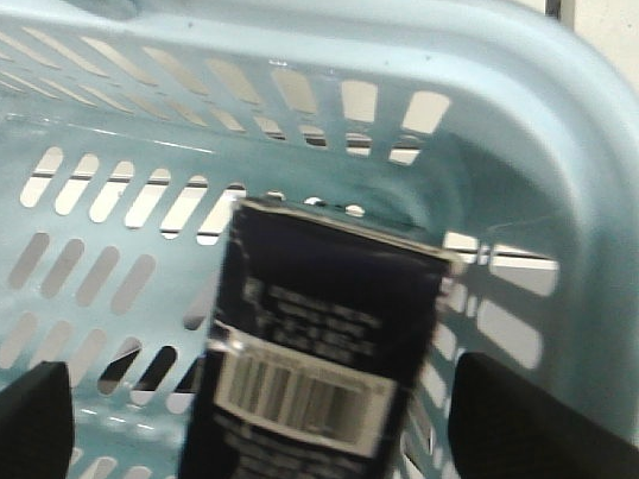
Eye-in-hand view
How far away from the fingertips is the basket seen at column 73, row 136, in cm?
~19.1 centimetres

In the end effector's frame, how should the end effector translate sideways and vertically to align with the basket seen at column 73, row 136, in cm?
8.3 centimetres to the left, 2.5 centimetres up

